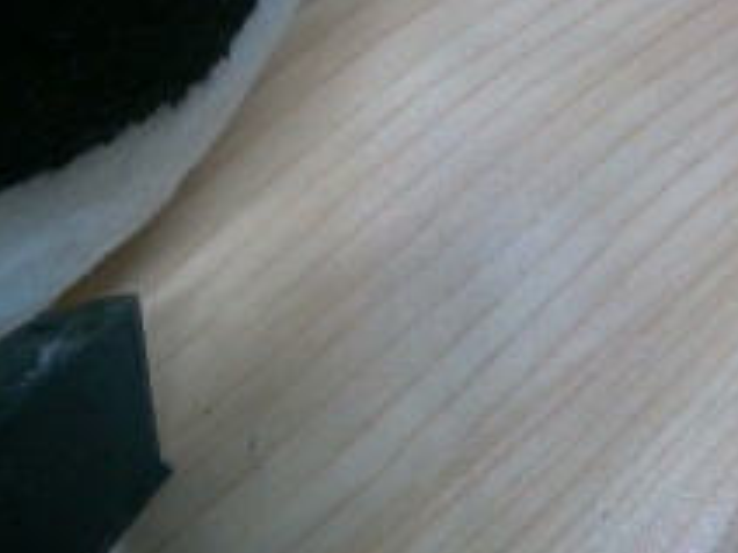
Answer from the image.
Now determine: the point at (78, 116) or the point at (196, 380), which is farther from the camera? The point at (196, 380).
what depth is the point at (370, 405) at 3.9 inches.
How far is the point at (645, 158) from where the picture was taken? 4.4 inches.
